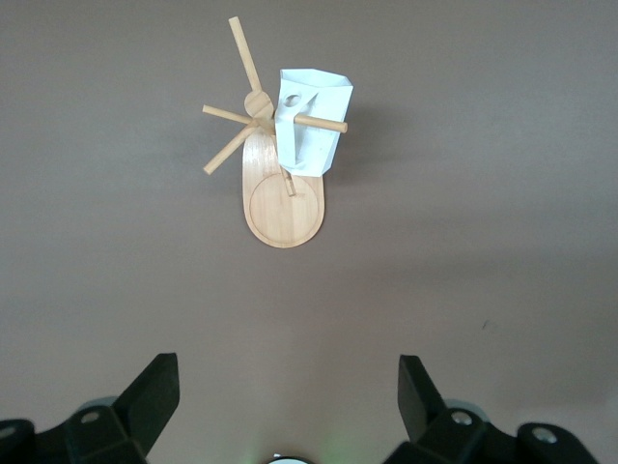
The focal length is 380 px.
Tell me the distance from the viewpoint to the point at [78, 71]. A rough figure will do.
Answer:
61 cm.
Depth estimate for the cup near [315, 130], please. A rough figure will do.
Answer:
39 cm.
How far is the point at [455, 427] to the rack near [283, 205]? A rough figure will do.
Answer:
56 cm.
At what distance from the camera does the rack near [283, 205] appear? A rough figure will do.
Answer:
64 cm.
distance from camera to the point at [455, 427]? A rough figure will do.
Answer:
10 cm.
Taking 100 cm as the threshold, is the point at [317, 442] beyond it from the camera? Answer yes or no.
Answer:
No.
